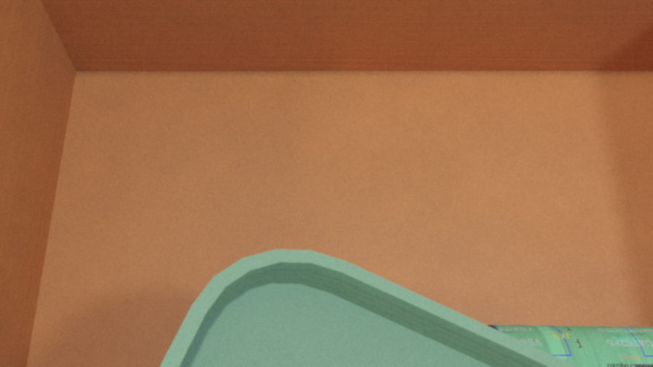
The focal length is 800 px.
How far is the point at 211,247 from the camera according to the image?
1.507 feet

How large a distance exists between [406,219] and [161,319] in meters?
0.149

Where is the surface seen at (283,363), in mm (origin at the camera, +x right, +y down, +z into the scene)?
(-17, 69, 308)

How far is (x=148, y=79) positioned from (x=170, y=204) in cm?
9.1

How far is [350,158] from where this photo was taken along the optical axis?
0.485 metres

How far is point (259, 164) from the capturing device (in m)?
0.483

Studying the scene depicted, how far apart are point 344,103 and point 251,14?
0.082 metres

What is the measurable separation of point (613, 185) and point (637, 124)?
47 millimetres

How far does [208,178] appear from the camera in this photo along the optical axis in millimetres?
479

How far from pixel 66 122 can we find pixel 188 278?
13.0 cm

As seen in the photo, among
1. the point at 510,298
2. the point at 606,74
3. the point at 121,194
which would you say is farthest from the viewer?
the point at 606,74

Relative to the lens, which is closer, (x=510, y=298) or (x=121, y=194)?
(x=510, y=298)

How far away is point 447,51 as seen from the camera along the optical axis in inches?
19.43

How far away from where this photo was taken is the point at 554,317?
1.444 ft

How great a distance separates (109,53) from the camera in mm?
496

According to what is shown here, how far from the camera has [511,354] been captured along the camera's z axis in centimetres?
32.4

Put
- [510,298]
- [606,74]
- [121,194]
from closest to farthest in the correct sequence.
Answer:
[510,298]
[121,194]
[606,74]

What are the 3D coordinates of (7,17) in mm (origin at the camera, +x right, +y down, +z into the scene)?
(-160, -83, 404)

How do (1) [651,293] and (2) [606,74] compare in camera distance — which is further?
(2) [606,74]

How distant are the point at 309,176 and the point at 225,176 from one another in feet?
0.164

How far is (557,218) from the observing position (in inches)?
18.37

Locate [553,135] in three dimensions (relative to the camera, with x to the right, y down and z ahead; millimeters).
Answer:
(139, -30, 491)
